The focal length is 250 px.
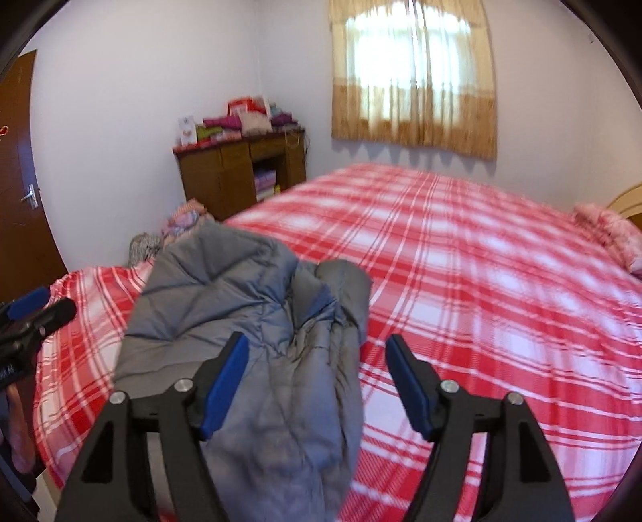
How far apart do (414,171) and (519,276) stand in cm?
97.6

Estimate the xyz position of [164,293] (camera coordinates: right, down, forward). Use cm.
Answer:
(-16.7, 2.2, 24.2)

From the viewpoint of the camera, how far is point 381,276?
40.7cm

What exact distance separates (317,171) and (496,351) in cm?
245.4

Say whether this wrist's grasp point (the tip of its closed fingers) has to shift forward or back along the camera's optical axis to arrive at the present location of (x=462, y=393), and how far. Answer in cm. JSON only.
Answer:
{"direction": "back", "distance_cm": 6.6}

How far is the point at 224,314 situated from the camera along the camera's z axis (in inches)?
8.77

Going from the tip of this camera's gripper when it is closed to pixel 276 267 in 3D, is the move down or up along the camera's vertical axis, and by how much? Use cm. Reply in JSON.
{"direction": "up", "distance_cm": 4.3}

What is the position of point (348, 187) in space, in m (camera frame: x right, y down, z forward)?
(0.131, -0.319, 0.865)

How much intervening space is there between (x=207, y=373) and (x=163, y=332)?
182 millimetres

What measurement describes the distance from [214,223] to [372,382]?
262mm

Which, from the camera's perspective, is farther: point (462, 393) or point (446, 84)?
point (446, 84)

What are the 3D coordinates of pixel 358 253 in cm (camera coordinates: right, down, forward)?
(8.8, -3.9, 47.2)

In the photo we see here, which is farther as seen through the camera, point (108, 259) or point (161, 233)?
point (161, 233)

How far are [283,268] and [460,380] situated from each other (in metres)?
0.238

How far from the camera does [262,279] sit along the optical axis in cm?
23.4

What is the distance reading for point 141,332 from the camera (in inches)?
8.30

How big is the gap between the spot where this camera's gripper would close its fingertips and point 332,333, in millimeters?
89

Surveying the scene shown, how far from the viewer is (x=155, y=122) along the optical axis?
1.366 m

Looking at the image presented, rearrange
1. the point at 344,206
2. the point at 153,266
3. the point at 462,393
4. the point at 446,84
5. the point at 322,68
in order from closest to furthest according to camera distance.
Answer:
the point at 462,393 < the point at 153,266 < the point at 344,206 < the point at 446,84 < the point at 322,68

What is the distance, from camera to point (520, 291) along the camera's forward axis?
332mm

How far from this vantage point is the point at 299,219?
2.015 feet

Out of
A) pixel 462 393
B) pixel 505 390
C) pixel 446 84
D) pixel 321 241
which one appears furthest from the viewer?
pixel 446 84

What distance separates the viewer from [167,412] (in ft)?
0.187

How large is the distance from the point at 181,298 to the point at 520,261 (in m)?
0.633

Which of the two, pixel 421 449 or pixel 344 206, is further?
pixel 344 206

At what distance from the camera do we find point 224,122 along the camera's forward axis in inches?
63.39

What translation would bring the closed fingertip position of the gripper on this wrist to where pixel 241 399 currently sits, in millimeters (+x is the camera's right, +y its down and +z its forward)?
(-48, 47, 15)
